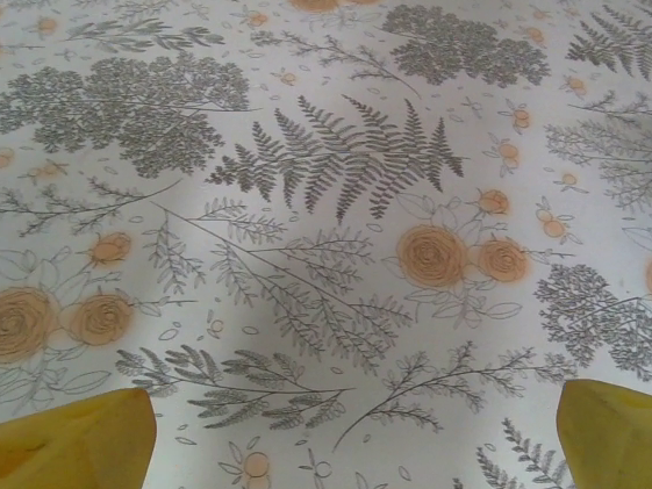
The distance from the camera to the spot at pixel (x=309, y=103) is 304 millimetres.
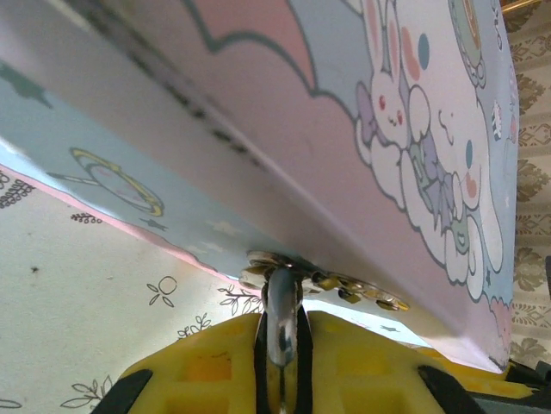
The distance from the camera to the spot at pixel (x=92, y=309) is 87 millimetres.
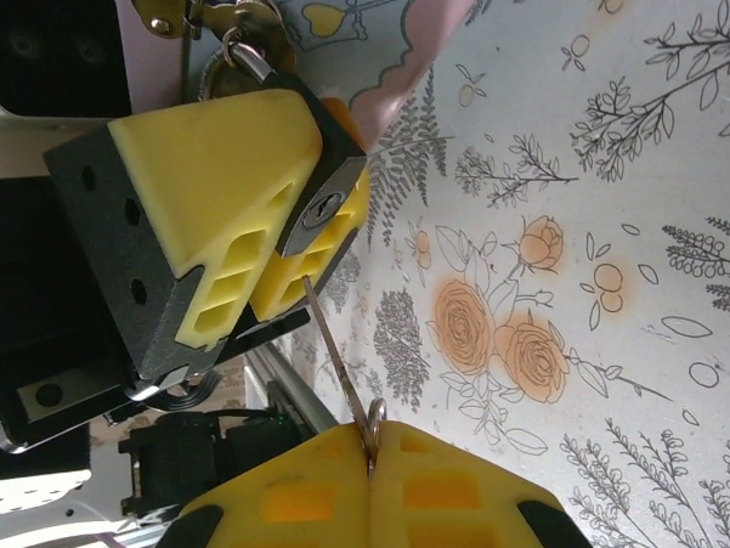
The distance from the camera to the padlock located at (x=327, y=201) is 105 millimetres.
